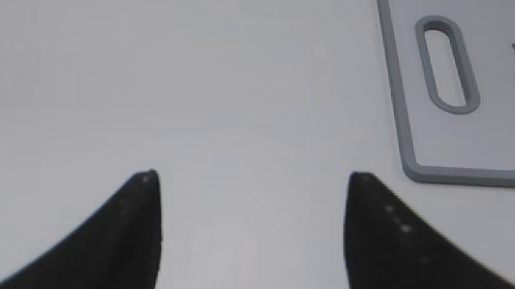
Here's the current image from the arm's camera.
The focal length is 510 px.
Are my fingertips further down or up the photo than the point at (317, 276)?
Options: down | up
up
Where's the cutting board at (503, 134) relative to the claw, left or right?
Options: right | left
right
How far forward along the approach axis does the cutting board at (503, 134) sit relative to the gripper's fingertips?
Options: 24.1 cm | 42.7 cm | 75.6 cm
24.1 cm
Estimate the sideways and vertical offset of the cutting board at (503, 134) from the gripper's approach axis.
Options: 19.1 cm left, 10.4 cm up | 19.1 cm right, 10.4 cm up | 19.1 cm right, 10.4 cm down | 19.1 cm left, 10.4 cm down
19.1 cm right, 10.4 cm down
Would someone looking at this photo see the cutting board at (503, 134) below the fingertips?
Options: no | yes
no
